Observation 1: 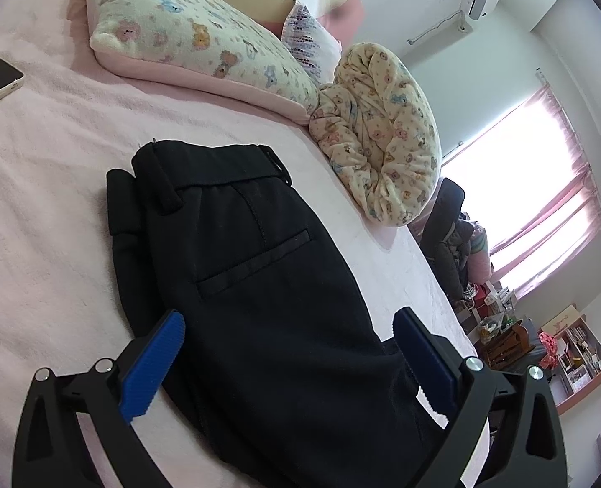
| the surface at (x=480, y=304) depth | 190.9 cm |
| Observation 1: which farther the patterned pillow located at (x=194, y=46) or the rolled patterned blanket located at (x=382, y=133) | the rolled patterned blanket |
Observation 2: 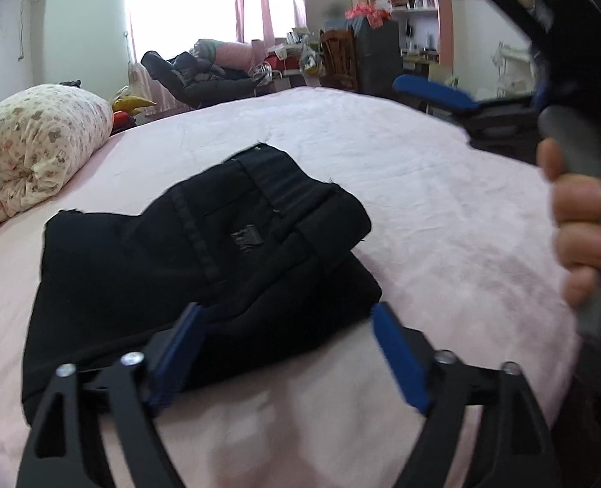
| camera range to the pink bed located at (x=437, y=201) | 30.3 cm |
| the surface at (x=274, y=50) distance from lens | 179.2 cm |
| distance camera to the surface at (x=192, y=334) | 9.5 cm |
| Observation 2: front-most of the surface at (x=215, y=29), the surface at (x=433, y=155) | the surface at (x=433, y=155) |
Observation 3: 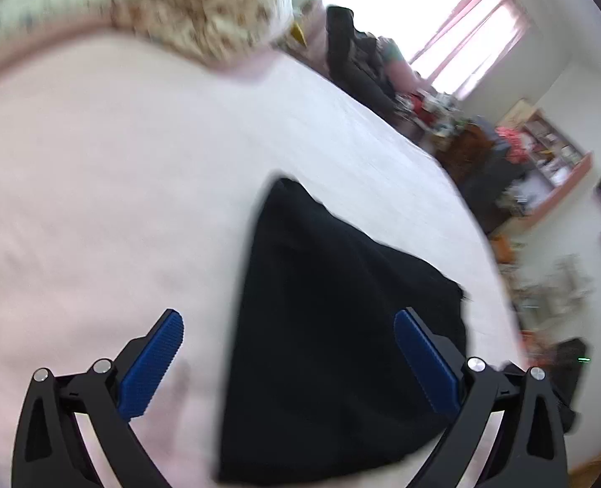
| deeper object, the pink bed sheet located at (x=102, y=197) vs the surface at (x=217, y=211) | the surface at (x=217, y=211) |
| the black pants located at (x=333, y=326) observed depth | 18.9 cm |
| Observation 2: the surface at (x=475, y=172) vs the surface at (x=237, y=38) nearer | the surface at (x=475, y=172) |
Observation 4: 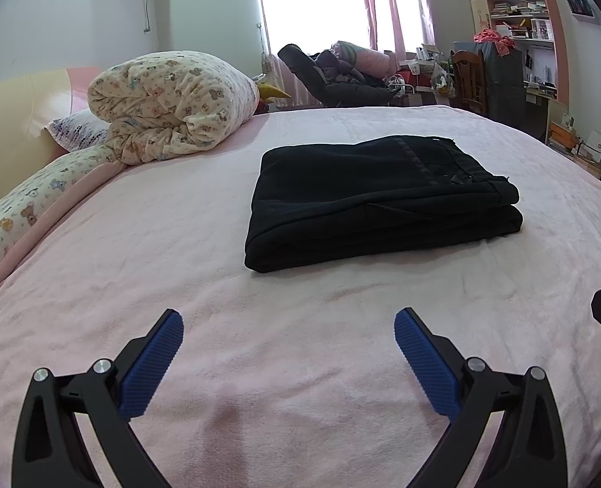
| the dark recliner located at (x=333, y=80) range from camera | 144.3 cm |
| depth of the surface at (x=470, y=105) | 152.4 cm |
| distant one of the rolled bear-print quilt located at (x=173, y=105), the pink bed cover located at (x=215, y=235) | the rolled bear-print quilt |
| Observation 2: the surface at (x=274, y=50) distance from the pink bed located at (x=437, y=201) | 226.4 cm |
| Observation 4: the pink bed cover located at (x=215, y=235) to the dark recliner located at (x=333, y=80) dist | 161.3 cm |
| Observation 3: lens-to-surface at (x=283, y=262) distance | 20.4 cm |
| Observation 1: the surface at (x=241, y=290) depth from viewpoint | 16.2 cm |
